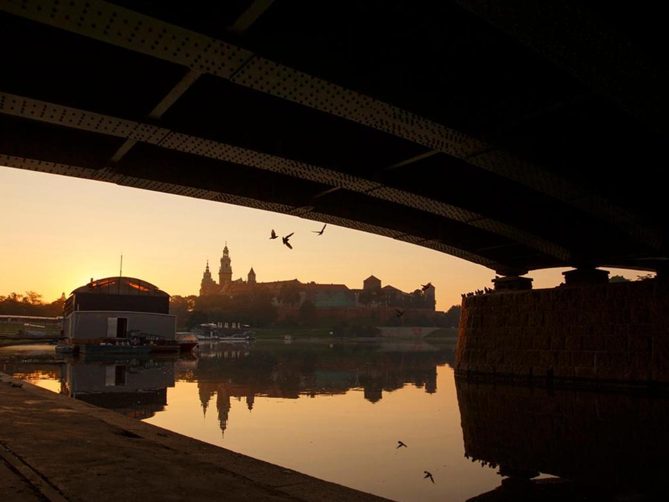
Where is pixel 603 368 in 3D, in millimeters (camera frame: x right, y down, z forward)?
(11175, 4875, 22157)

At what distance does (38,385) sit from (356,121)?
18251 millimetres

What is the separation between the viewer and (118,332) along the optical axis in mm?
57335

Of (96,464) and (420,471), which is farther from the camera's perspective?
(420,471)

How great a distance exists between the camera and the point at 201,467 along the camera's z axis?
777 centimetres

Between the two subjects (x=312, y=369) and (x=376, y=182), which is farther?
(x=312, y=369)

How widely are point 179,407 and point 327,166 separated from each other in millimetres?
9469

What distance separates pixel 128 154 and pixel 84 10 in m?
6.91

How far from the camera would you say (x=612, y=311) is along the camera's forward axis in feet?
73.0

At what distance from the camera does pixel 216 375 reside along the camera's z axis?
1255 inches

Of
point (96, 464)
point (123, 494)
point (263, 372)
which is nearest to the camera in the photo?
point (123, 494)

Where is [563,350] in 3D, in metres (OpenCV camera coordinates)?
(10.19, 4.43, 23.92)

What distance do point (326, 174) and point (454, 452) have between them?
23.7ft

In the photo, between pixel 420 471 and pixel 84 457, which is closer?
pixel 84 457

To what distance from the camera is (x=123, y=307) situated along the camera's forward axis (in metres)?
63.1

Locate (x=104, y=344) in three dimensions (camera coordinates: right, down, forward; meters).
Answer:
(-20.90, 8.59, 53.61)

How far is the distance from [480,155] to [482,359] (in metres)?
18.1

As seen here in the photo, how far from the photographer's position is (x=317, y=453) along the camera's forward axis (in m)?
11.1

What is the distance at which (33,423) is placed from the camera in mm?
10816

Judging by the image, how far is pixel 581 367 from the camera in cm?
2288

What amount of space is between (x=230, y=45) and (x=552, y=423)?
12.5 metres

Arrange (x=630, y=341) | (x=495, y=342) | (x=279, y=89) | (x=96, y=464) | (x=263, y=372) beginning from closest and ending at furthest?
(x=96, y=464) < (x=279, y=89) < (x=630, y=341) < (x=495, y=342) < (x=263, y=372)

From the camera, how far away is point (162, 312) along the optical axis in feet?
224
